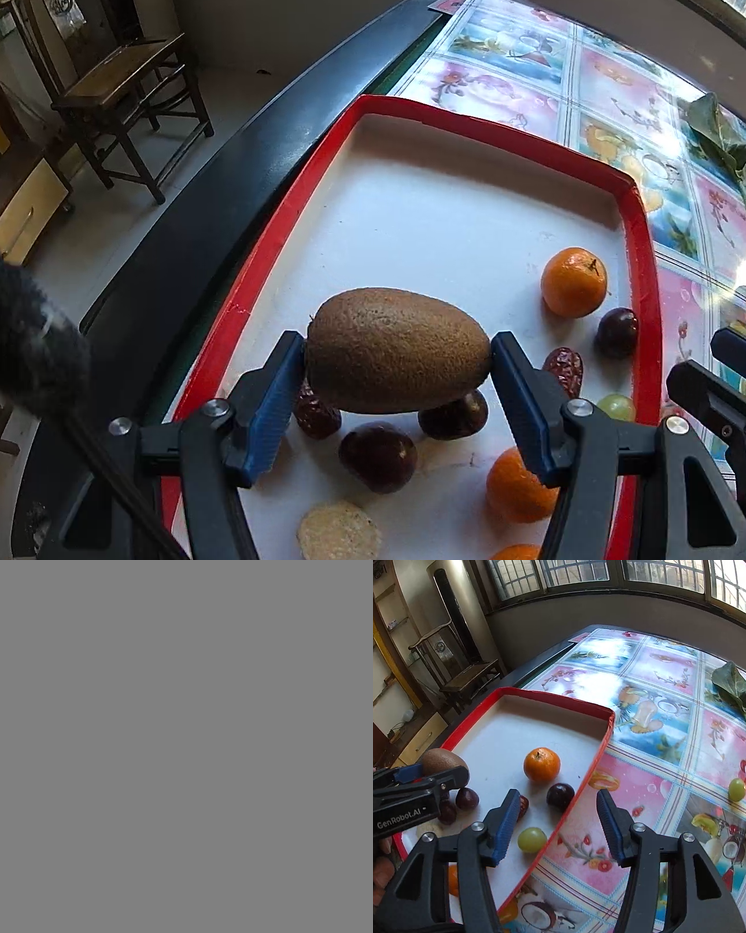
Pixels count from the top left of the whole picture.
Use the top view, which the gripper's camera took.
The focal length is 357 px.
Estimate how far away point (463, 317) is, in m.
0.109
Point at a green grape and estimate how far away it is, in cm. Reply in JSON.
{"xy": [618, 407], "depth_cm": 13.0}
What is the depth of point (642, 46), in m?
0.859
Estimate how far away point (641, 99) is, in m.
0.322
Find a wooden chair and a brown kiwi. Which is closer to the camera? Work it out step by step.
Wooden chair: at (113, 79), depth ≈ 76.7 cm
Brown kiwi: at (397, 351), depth ≈ 9.4 cm
Depths: 9.4 < 76.7
Answer: brown kiwi
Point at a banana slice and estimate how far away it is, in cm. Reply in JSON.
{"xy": [338, 537], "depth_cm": 9.6}
